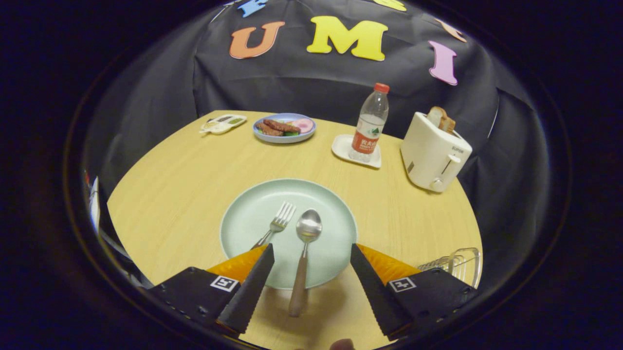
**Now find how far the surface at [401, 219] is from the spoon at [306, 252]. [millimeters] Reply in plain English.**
Around 196 mm.

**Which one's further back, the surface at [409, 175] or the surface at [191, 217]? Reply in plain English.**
The surface at [409, 175] lies farther out.

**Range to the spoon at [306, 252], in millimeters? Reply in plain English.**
It's about 199 mm away.

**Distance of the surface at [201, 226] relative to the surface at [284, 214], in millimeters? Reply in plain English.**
The distance is about 160 mm.

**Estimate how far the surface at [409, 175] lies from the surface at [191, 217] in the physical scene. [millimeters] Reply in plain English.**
About 508 mm apart.

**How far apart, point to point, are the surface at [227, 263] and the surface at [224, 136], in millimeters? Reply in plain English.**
That's roughly 487 mm.

